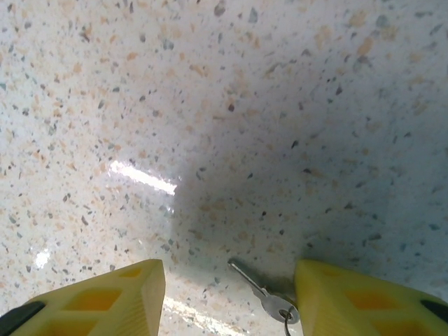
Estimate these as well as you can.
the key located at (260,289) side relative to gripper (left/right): right
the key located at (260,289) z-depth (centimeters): 9.8
